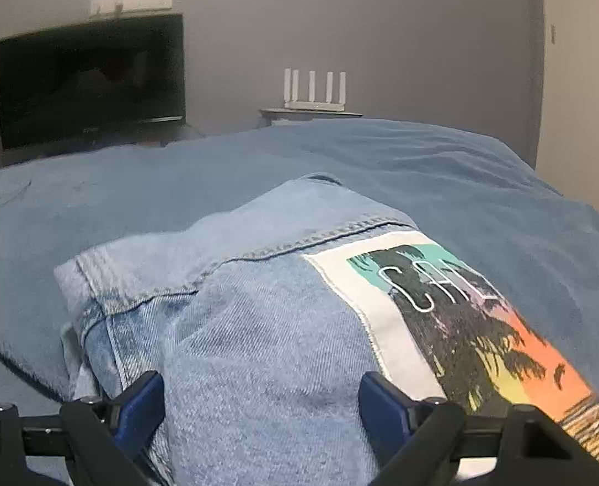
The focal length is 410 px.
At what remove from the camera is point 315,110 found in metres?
1.76

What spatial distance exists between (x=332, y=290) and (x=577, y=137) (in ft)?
8.16

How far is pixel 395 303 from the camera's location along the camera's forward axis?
0.620 feet

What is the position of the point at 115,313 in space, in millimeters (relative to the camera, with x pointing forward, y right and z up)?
(178, -87, -32)

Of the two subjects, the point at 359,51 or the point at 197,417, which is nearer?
the point at 197,417

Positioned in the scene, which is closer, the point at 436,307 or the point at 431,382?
the point at 431,382

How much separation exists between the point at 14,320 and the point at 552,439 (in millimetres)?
326

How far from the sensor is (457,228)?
0.48 m

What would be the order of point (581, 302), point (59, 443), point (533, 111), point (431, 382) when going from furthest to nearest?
point (533, 111), point (581, 302), point (431, 382), point (59, 443)

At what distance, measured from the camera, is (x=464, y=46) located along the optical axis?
6.308 ft

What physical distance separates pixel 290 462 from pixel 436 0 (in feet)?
7.48

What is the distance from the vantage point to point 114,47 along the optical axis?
1.36 m

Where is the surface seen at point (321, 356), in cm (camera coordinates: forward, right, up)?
(16.2, 1.0, -4.6)

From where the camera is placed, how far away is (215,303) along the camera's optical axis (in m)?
0.19

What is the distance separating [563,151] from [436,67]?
97.1 centimetres

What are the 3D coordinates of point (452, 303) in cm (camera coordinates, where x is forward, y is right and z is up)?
(19.0, 7.6, -2.8)

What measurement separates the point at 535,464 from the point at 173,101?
167.7 cm

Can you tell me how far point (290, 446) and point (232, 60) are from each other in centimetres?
174.0

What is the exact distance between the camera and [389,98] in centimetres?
188.1

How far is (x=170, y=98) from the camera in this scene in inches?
59.67

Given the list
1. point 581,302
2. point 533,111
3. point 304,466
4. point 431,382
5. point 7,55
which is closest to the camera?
point 304,466

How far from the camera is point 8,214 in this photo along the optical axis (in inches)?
17.91

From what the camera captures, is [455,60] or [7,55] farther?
[455,60]
